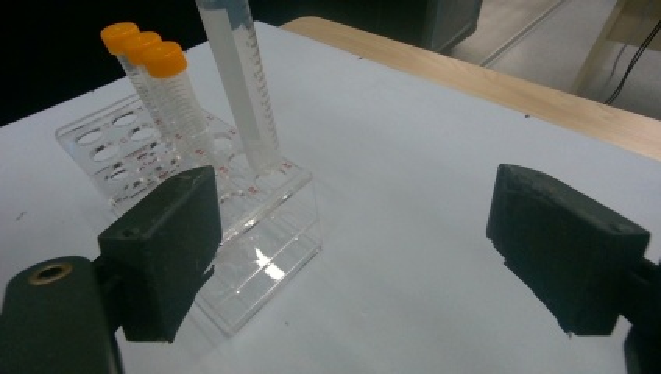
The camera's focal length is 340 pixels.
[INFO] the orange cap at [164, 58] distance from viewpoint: 6.8 in.
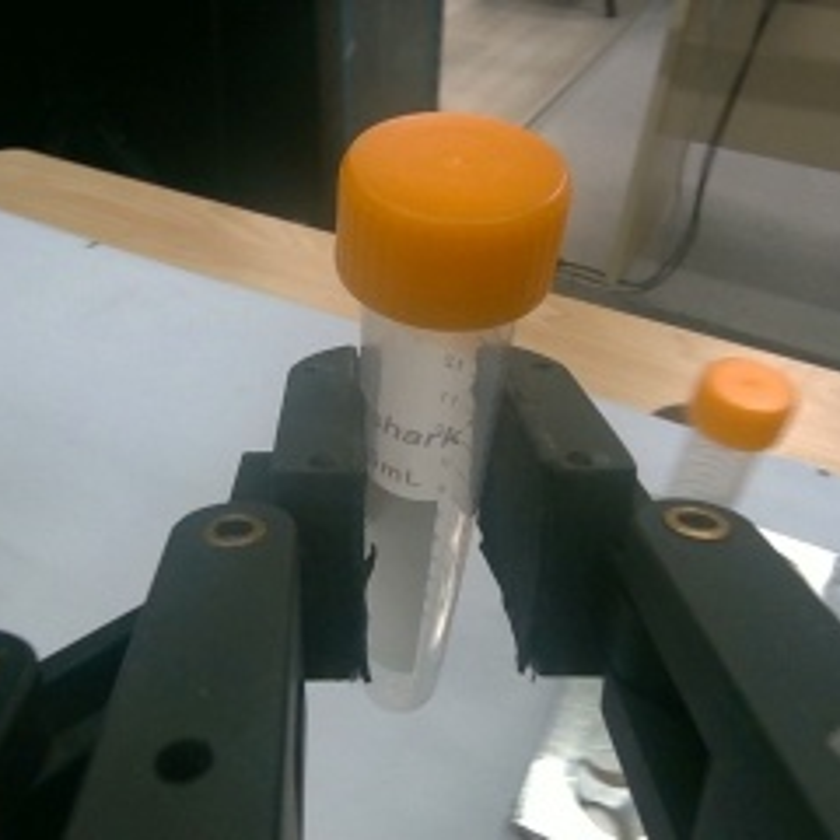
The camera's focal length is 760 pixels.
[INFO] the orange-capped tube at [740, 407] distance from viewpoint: 6.4 in.
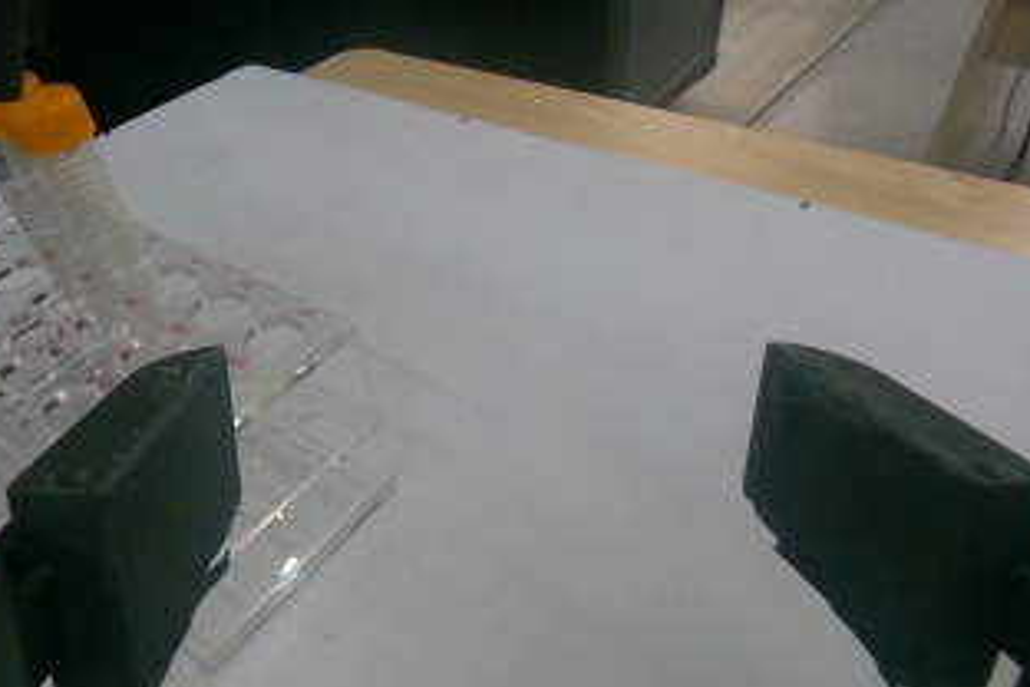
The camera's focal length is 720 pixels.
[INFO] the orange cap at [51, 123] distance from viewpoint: 7.3 in.
